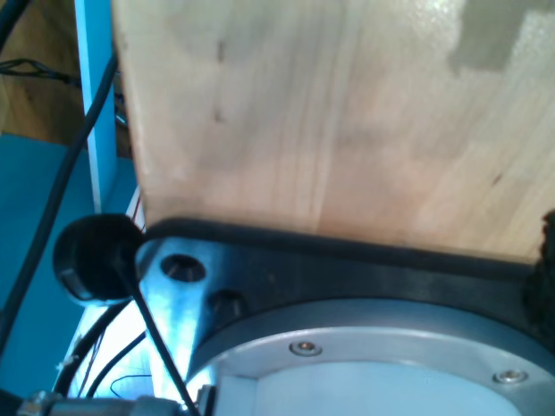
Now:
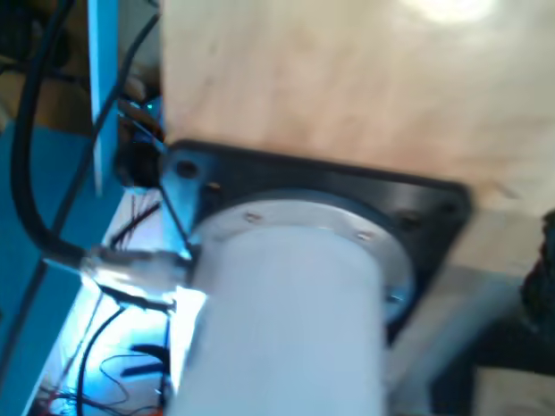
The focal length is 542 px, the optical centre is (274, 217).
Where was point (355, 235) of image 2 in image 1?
[492, 377]
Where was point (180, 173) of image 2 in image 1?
[170, 274]
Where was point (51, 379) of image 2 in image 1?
hidden
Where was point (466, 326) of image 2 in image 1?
out of view
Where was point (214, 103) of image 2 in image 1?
[230, 157]
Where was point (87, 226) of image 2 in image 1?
hidden
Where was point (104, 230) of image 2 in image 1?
hidden
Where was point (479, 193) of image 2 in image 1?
out of view
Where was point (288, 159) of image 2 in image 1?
[366, 248]
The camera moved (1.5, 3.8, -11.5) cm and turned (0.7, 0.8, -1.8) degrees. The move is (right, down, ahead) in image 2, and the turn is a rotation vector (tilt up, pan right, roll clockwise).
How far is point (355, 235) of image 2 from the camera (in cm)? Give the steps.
In image 1: (492, 377)
Lens distortion: small
Corrected for the turn = (492, 377) rotated by (-0.7, -0.8, 1.8) degrees = (479, 390)
Shift in y = 390 - 235 = 155 px
Pixels from centre = 390 - 217 = 173 px
Depth = (focal length × move down - pixels from centre × move ahead) / shift = (542 × 3.8 - 173 × (-11.5)) / 155 = (2059.6 - (-1989.5)) / 155 = 4049.1 / 155 = 26.1 cm
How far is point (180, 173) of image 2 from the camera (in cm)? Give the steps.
In image 1: (170, 274)
Lens distortion: small
Corrected for the turn = (170, 274) rotated by (-0.7, -0.8, 1.8) degrees = (160, 277)
Shift in y = 277 - 173 = 104 px
Pixels from centre = 277 - 217 = 60 px
Depth = (focal length × move down - pixels from centre × move ahead) / shift = (542 × 3.8 - 60 × (-11.5)) / 104 = (2059.6 - (-690)) / 104 = 2749.6 / 104 = 26.4 cm
